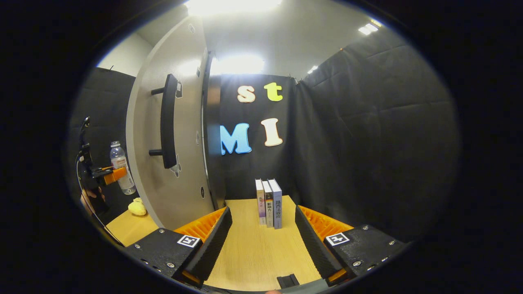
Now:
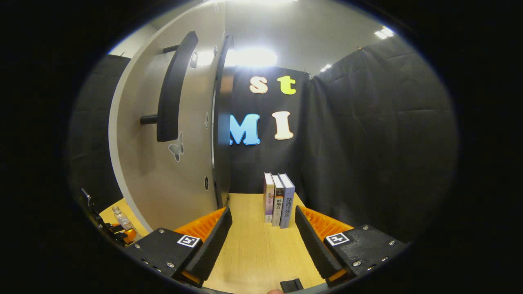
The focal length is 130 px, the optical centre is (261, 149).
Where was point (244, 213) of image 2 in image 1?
[241, 217]
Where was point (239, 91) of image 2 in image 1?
[227, 102]
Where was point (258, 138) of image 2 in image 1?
[249, 146]
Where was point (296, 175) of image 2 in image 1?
[289, 179]
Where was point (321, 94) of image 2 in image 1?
[307, 98]
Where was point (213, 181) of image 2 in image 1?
[208, 190]
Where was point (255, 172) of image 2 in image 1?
[249, 179]
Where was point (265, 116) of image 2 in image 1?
[254, 124]
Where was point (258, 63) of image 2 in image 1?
[245, 70]
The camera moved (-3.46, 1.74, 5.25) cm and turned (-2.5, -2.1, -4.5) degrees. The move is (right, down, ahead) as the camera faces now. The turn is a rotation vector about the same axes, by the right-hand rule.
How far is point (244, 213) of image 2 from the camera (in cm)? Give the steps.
Match in image 1: (241, 217)
Lens distortion: too large to triangulate
Depth: about 56.0 cm
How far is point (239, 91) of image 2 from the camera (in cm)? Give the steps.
Match in image 1: (227, 102)
Lens distortion: too large to triangulate
Depth: about 110.0 cm
